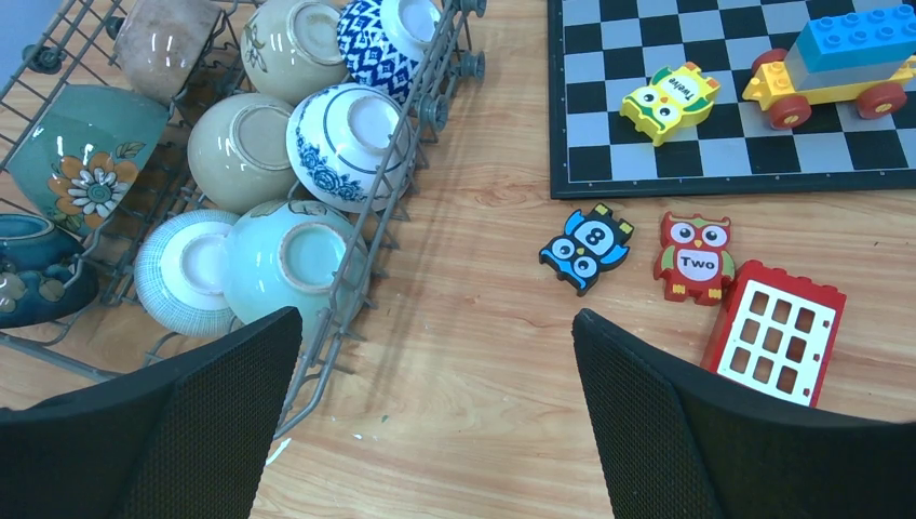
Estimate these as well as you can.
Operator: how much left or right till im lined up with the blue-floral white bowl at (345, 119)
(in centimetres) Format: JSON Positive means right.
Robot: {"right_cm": -8.0}
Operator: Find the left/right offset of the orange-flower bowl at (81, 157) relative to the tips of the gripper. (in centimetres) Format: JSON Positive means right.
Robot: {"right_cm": -31.2}
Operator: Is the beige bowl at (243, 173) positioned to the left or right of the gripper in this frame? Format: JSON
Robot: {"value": "left"}
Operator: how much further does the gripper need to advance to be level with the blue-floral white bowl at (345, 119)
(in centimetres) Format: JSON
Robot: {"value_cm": 23.6}
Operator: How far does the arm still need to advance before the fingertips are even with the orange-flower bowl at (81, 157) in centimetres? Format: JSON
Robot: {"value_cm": 23.5}
